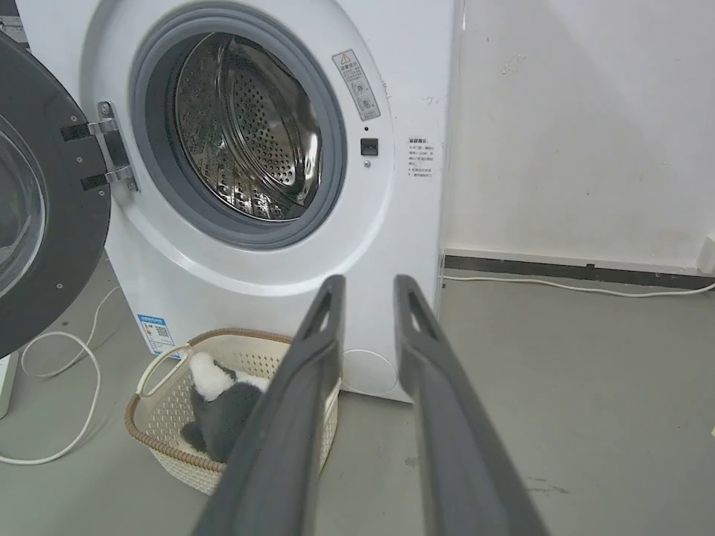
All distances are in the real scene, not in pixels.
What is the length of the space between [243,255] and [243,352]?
0.191 meters

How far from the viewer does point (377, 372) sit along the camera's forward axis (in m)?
0.647

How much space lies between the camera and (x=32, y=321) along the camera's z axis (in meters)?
0.523

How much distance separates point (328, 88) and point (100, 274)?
115.2 cm

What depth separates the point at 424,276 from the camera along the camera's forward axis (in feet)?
1.712

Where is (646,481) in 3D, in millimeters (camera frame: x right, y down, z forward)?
(449, 333, 549)

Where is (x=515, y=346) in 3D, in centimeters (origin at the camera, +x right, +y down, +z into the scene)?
(35.7, 17.7, 82.5)

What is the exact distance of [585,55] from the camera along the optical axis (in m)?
0.763

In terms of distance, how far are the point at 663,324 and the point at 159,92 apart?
45.16 inches

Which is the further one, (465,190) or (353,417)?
(465,190)

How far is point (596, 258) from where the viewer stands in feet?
3.217

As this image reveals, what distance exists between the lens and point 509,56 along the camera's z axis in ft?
2.624

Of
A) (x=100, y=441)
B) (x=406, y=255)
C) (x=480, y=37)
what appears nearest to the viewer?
(x=406, y=255)

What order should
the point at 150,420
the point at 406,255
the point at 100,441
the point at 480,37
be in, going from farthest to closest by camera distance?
the point at 480,37 > the point at 100,441 > the point at 150,420 > the point at 406,255

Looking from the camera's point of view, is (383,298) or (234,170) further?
(234,170)

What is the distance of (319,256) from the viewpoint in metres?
0.575

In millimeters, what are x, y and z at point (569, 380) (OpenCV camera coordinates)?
(429, 227, 733)

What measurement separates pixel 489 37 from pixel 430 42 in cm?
54.0

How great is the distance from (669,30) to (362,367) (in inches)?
35.91

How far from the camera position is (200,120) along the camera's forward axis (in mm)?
659

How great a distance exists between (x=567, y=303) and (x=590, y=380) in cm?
27.2

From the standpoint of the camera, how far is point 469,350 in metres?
0.824
